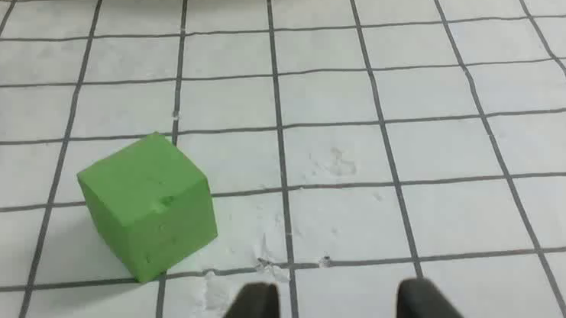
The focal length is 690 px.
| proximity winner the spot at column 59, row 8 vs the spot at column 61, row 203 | the spot at column 61, row 203 |
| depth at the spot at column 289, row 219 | 0.280 m |
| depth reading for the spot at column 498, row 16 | 0.383 m |
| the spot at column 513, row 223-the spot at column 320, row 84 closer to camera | the spot at column 513, row 223 |
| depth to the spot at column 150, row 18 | 0.389 m |
